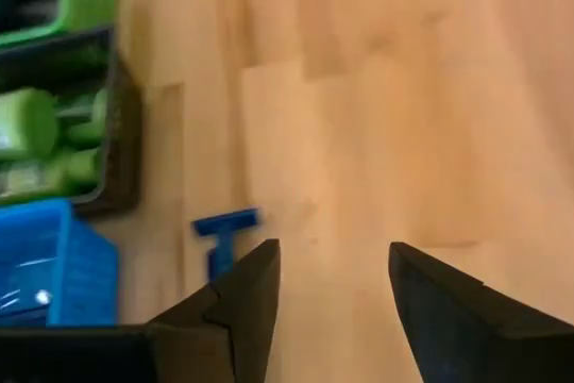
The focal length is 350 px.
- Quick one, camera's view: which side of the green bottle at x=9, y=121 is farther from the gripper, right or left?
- left
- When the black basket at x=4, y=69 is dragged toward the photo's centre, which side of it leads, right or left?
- right
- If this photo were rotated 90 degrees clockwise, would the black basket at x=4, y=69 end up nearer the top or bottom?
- top
